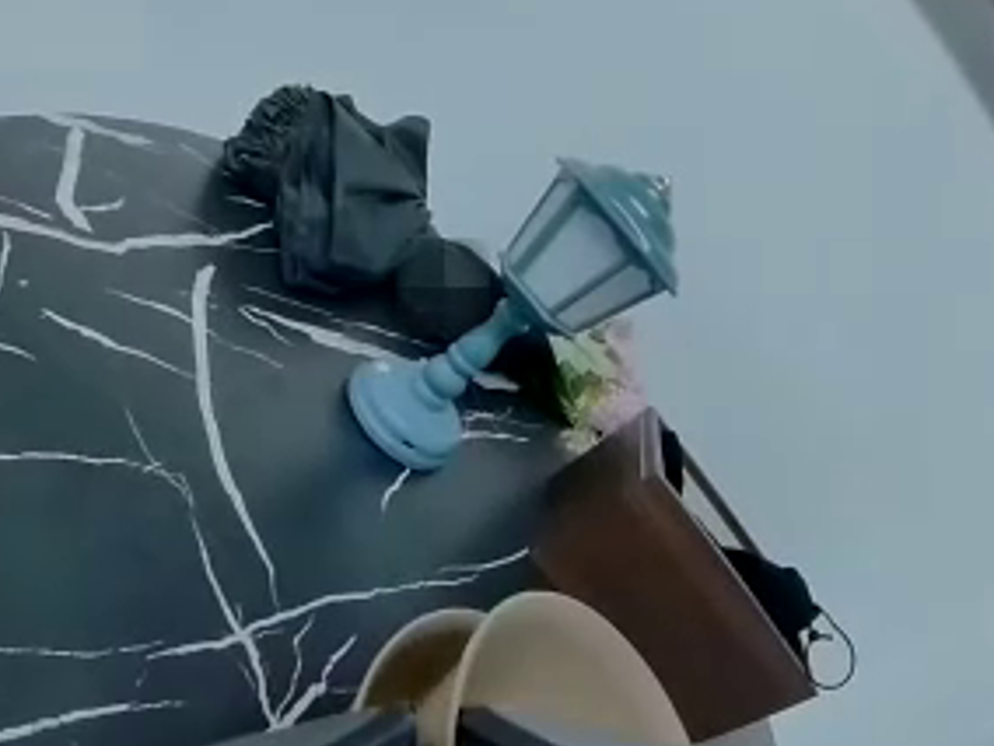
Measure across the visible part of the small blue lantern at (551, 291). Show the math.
Physical span ≈ 19.0 cm
Endpoints: (392, 454), (662, 179)
Span in pixels = √((662 − 392)² + (454 − 179)²) = 385 px
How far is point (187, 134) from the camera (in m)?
0.33
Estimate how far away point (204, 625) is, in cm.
16.1
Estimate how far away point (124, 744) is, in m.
0.12
